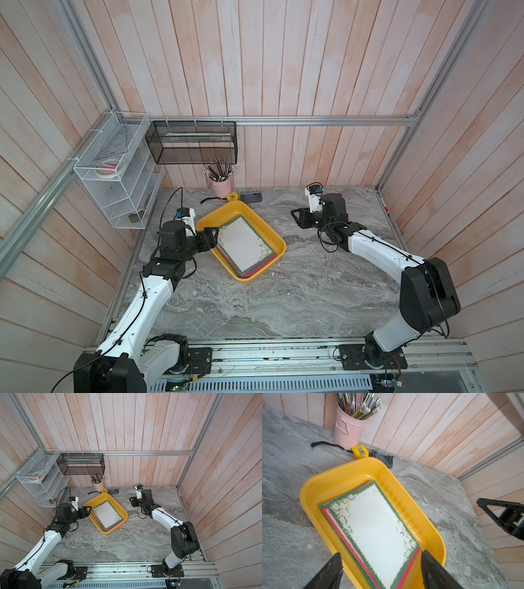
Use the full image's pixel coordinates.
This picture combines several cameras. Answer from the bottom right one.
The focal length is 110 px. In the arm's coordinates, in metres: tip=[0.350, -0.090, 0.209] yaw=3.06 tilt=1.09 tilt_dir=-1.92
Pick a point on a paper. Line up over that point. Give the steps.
Paper: at (377, 528)
Going straight down, the gripper lands at: (341, 562)
Error right in the picture ≈ 0.083 m
Error up in the picture ≈ 0.078 m
Picture right, in the arm's axes = (cos(yaw), sin(yaw)) = (cos(3.06), sin(3.06)) = (-0.997, 0.082)
Picture up, in the arm's axes = (-sin(yaw), cos(yaw)) = (-0.082, -0.997)
Move = error right * picture right + error up * picture up = 0.083 * (-0.997, 0.082) + 0.078 * (-0.082, -0.997) = (-0.089, -0.071) m
Target = tip + move = (0.350, -0.090) + (-0.089, -0.071) = (0.261, -0.161) m
Length of the move = sqrt((-0.089)^2 + (-0.071)^2) = 0.114 m
Lined up before the move (within 0.02 m)? 0.114 >= 0.02, so no
